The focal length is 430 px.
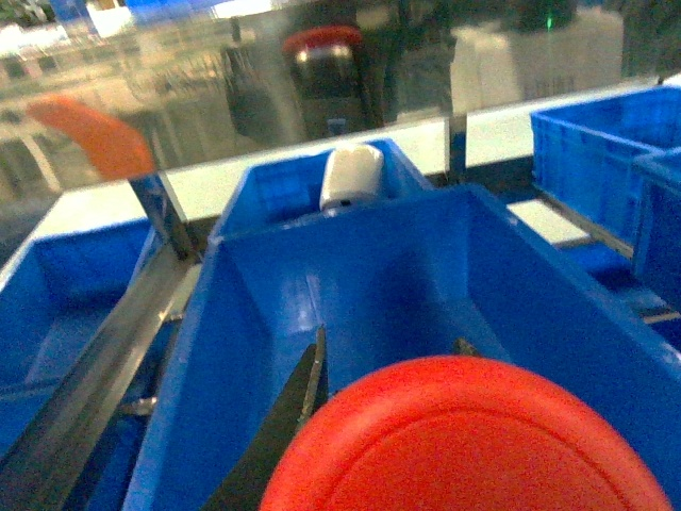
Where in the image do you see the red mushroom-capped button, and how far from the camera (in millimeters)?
(468, 441), 63 millimeters

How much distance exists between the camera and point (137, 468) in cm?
26.5

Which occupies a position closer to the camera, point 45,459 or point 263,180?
point 45,459

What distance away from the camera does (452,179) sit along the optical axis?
96.0cm

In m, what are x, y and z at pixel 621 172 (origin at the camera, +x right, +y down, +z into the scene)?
(0.421, -0.142, 0.663)

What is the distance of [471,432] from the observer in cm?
6.3

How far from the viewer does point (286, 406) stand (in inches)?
3.16

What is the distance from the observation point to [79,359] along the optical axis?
57.8 cm

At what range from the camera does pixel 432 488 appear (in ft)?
0.199

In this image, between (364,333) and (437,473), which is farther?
(364,333)

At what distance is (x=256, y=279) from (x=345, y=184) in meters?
0.318

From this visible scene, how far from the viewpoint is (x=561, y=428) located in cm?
6.3

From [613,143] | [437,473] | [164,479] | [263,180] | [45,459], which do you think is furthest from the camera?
[263,180]

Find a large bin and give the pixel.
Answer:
[351, 277]

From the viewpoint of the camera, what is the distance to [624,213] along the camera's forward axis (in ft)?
2.221

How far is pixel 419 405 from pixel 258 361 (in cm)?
50.7

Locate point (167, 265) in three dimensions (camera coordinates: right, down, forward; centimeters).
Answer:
(-39.5, 0.3, 92.1)

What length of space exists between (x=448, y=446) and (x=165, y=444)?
0.271 m

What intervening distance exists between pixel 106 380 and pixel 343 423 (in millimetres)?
671
